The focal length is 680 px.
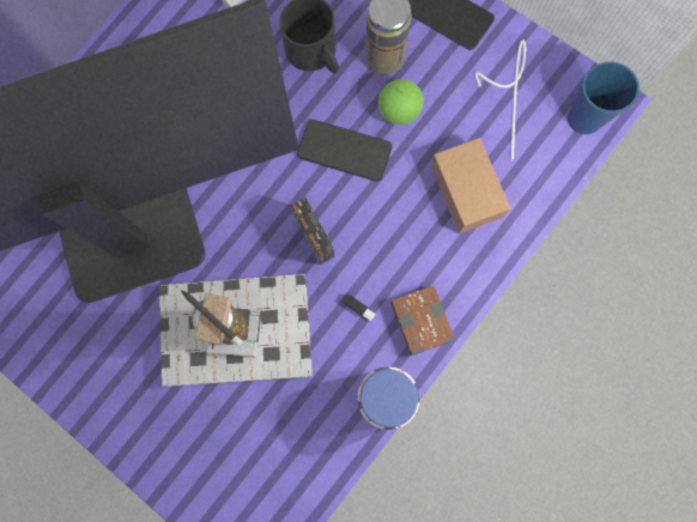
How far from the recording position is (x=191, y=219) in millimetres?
1084

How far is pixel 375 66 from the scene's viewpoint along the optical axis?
3.652ft

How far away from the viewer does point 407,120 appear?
108.2cm

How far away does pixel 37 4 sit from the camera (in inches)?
39.65

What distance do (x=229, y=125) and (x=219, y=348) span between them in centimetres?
35.0

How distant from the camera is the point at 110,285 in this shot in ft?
3.492

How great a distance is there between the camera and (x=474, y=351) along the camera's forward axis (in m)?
1.862

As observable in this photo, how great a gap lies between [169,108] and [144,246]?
385 mm

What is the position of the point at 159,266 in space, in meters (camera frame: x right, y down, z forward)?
(-0.300, 0.009, 1.069)

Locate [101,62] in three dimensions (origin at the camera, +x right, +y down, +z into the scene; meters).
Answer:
(-0.222, -0.178, 0.603)

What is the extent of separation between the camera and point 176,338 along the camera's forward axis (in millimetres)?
1032

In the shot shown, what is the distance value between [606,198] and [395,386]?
1256mm

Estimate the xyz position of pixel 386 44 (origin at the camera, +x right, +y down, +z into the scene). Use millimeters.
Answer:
(56, -323, 1036)

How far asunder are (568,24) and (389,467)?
117.6cm

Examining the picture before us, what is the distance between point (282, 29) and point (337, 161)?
0.723ft

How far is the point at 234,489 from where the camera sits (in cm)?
101.3

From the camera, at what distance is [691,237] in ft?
6.286
